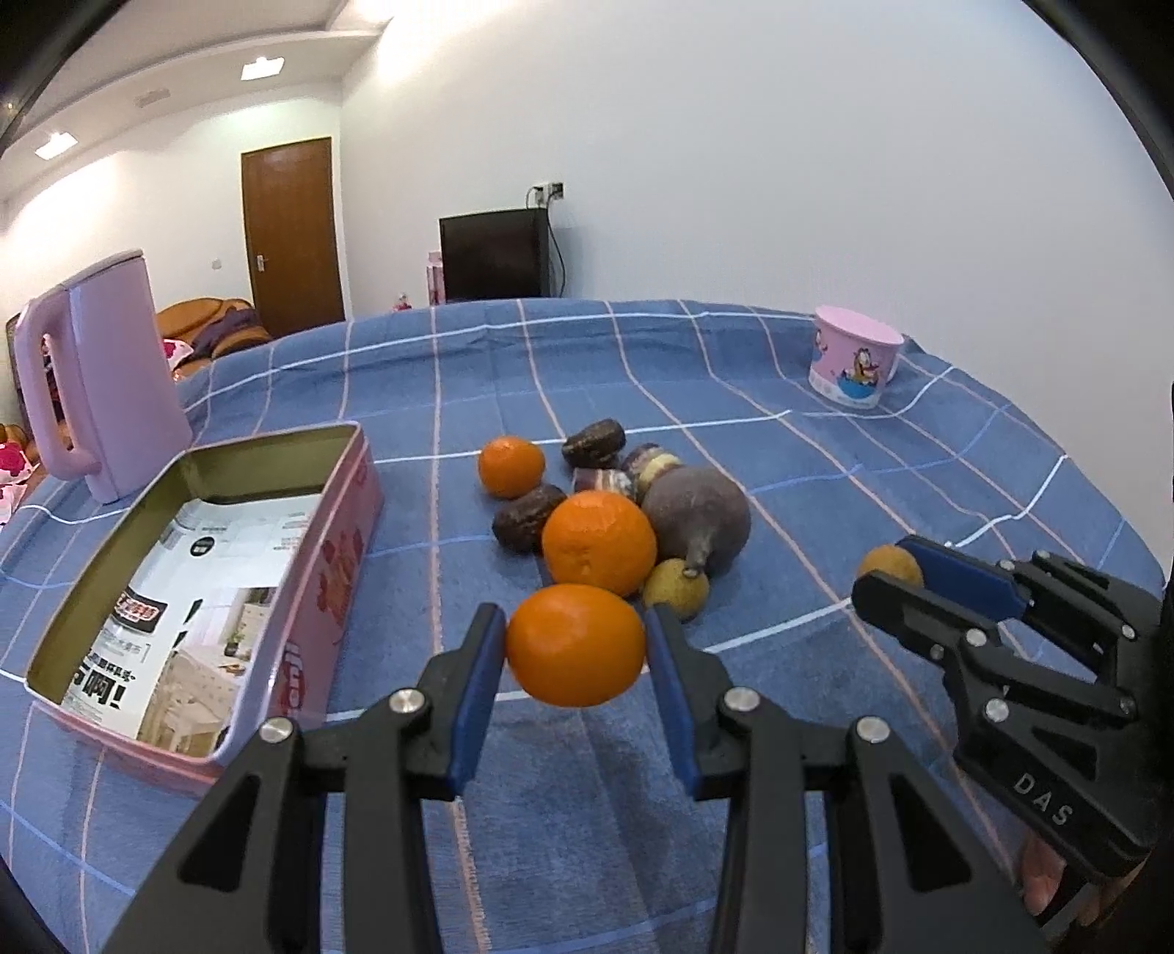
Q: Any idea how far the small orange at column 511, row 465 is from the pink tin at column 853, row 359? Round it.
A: 35 cm
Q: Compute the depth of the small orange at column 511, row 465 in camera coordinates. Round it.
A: 24 cm
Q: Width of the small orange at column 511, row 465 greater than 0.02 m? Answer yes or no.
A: yes
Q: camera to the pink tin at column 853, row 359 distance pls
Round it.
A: 36 cm
